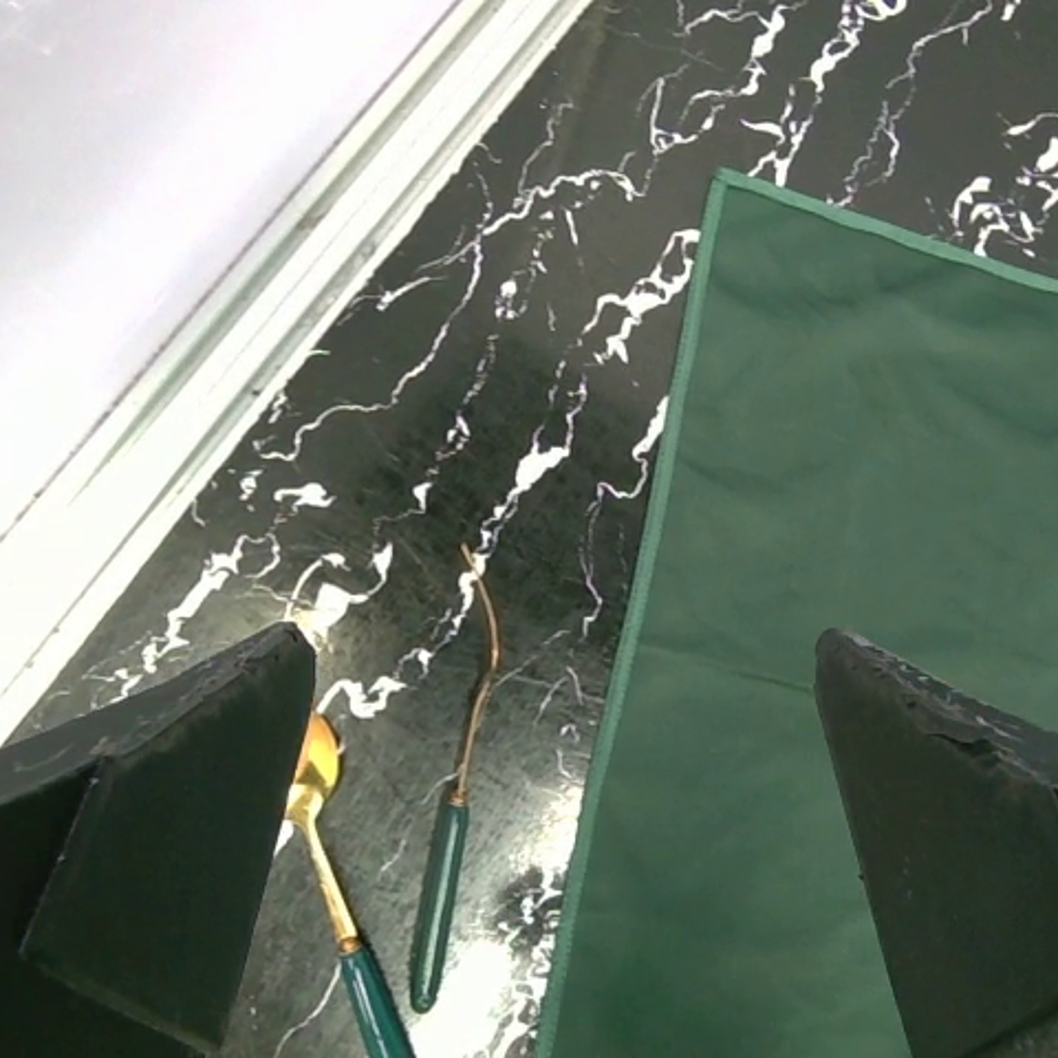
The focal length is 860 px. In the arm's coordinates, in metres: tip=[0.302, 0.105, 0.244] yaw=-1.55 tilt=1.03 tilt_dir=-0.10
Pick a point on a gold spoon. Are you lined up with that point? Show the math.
Gold spoon: pixel (325, 871)
Going straight down, the gripper lands at: (471, 662)
Gap right in the picture: about -0.057 m
Gap up in the picture: about -0.085 m
Picture right, in the arm's axes = (cos(yaw), sin(yaw)) = (cos(-1.55), sin(-1.55)) = (0.021, -1.000)
Picture up, in the arm's axes = (-sin(yaw), cos(yaw)) = (1.000, 0.021)
Move = gap right * picture right + gap up * picture up = -0.057 * (0.021, -1.000) + (-0.085) * (1.000, 0.021) = (-0.086, 0.055) m
Target = tip + move = (0.302, 0.105) + (-0.086, 0.055) = (0.216, 0.160) m
Distance to move = sqrt((-0.086)^2 + 0.055^2) = 0.102 m
Lined up (within 0.02 m)? 0.102 >= 0.02, so no
